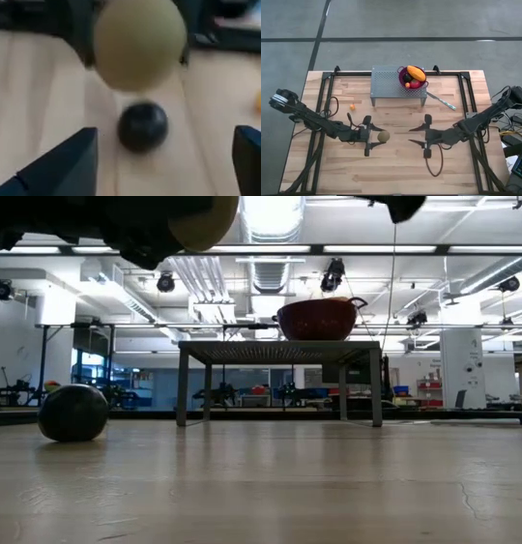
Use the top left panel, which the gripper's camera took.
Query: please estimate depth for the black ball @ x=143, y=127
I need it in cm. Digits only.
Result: 40.9
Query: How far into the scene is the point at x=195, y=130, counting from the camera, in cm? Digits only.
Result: 47.6
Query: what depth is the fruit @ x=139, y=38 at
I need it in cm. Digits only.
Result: 18.7
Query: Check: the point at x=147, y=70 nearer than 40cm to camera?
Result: yes
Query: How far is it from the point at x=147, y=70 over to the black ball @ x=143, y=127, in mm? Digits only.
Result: 219
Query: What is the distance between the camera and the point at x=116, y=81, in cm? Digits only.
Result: 20.4
